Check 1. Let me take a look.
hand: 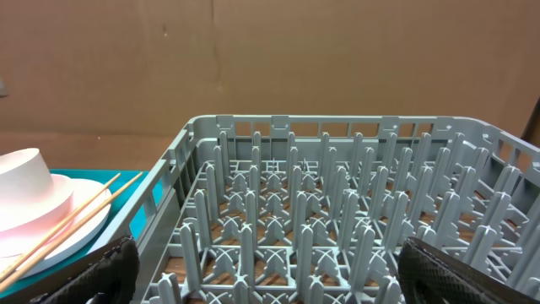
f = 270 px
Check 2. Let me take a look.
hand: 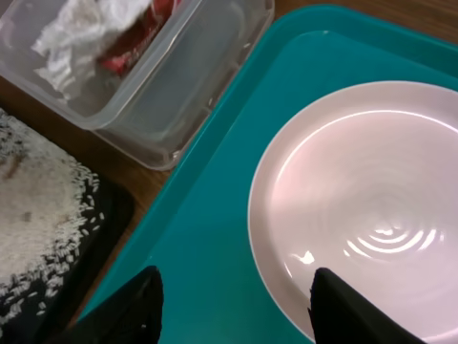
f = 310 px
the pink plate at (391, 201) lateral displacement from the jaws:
109 mm to the right
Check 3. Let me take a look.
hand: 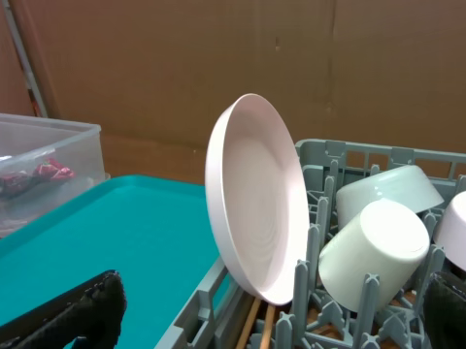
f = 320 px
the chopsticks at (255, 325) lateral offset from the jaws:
16 mm to the left
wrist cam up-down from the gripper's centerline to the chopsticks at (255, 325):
167 mm down
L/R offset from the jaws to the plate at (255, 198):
18 mm to the left
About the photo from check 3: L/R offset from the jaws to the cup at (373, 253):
73 mm to the right
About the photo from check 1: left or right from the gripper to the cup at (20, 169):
Left
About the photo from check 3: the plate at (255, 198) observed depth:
300 mm
